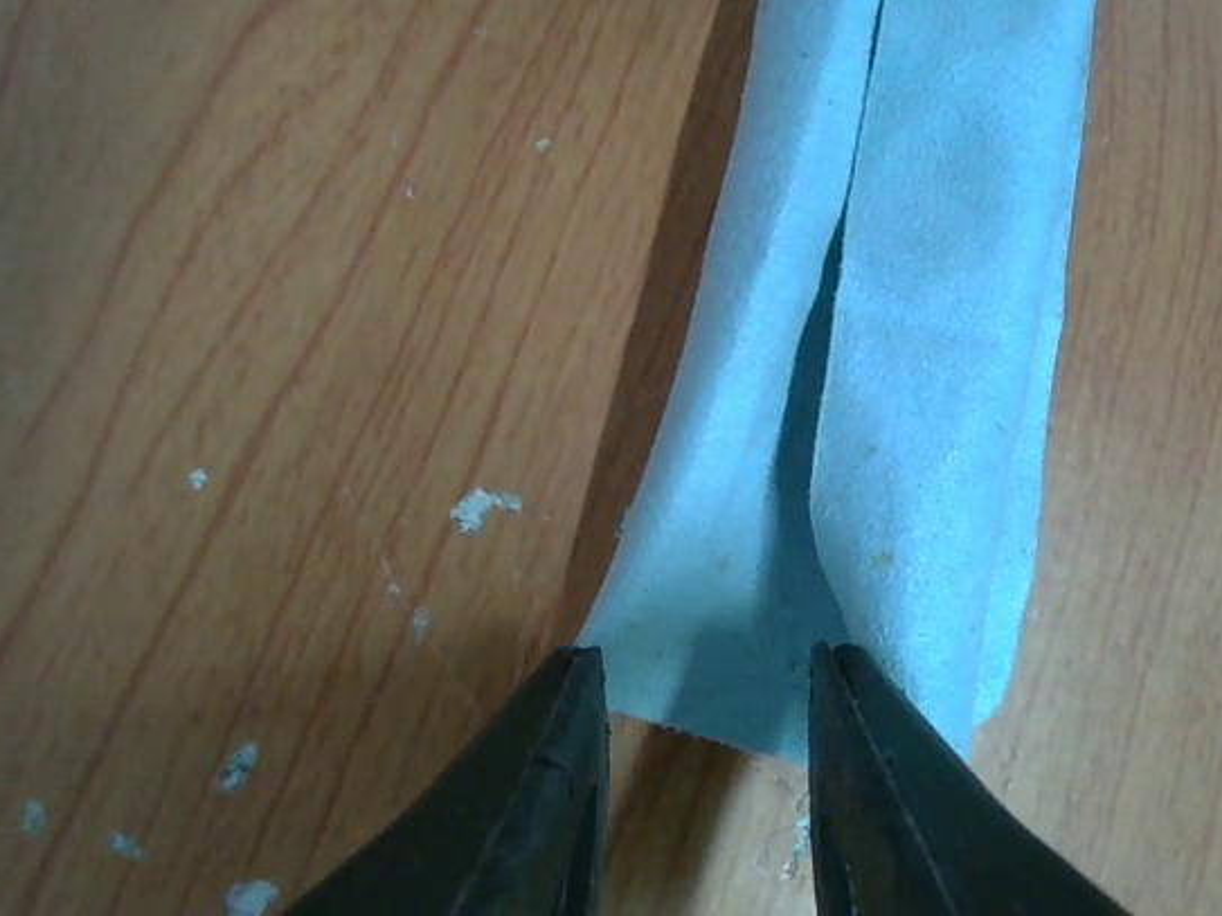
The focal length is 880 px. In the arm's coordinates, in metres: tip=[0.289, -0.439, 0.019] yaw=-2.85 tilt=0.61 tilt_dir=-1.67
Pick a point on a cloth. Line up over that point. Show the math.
Cloth: at (840, 489)
Spot straight below the gripper: (705, 699)
Gap right in the image ≈ 0.012 m
Gap up in the image ≈ 0.023 m
Image right, in the arm's axes = (cos(yaw), sin(yaw)) = (cos(-2.85), sin(-2.85)) = (-0.958, -0.287)
Image up, in the arm's axes = (-sin(yaw), cos(yaw)) = (0.287, -0.958)
Move = gap right × image right + gap up × image up = 0.012 × (-0.958, -0.287) + 0.023 × (0.287, -0.958) = (-0.005, -0.025) m
Goal = tip + move = (0.289, -0.439) + (-0.005, -0.025) = (0.284, -0.464) m
Length of the move = √((-0.005)² + (-0.025)²) = 0.025 m
Lined up to begin with (within 0.02 m)? 0.025 ≥ 0.02, so no
